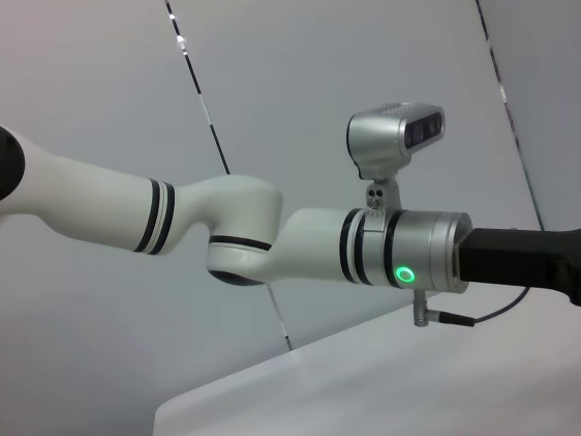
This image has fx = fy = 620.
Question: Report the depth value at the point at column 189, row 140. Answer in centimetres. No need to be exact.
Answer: 84 cm

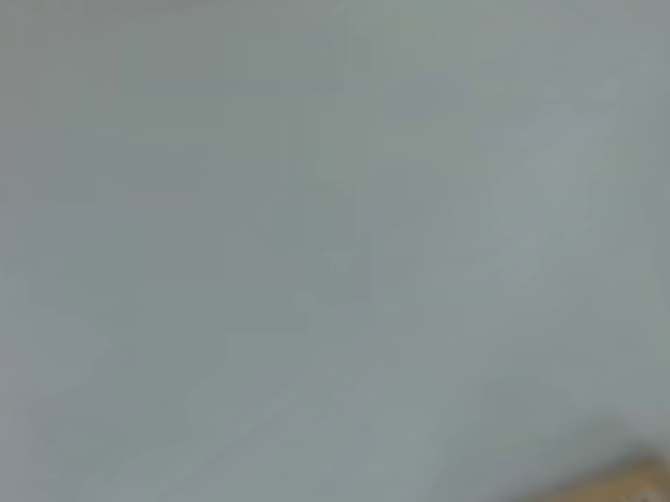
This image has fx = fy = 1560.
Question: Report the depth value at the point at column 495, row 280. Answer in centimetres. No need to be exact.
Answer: 19 cm

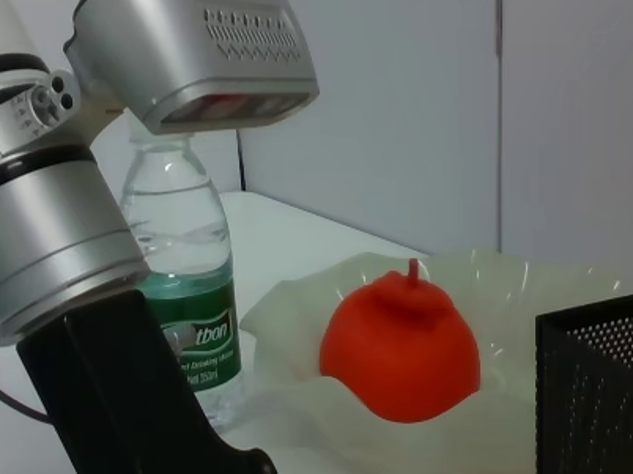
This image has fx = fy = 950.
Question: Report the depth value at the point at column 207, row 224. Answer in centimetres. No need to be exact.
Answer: 49 cm

